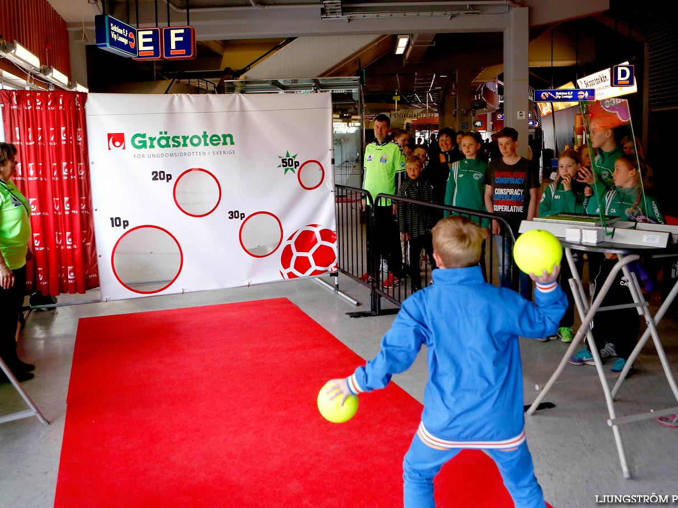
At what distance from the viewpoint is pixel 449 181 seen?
6.20m

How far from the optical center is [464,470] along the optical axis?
3093 mm

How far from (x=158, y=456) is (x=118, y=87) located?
16187mm

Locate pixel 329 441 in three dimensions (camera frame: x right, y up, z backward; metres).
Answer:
(-0.05, -1.00, -3.47)

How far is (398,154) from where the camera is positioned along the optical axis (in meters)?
7.10

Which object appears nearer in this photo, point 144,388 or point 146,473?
point 146,473

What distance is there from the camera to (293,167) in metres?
6.15

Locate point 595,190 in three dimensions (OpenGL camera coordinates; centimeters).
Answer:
(155, 38, -395)

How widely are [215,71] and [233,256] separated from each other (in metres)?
12.3

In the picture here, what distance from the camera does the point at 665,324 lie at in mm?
5508

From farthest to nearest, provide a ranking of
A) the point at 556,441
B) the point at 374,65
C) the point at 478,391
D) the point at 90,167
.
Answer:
the point at 374,65
the point at 90,167
the point at 556,441
the point at 478,391

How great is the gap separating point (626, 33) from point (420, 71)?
6364mm

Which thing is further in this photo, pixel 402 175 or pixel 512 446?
pixel 402 175

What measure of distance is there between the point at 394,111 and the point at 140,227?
28.0 metres

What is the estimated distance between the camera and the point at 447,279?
2.12 metres

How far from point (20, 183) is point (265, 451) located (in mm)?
3829

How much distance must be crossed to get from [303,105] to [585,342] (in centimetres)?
324

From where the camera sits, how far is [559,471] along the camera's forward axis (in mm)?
3102

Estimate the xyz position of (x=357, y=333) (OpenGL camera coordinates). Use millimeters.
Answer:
(157, -669, -5472)

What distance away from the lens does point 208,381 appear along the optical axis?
4.45 metres

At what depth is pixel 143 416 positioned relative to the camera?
389 cm

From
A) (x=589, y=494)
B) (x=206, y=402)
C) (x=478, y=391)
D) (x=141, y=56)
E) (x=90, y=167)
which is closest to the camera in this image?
(x=478, y=391)

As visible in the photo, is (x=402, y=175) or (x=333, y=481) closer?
(x=333, y=481)
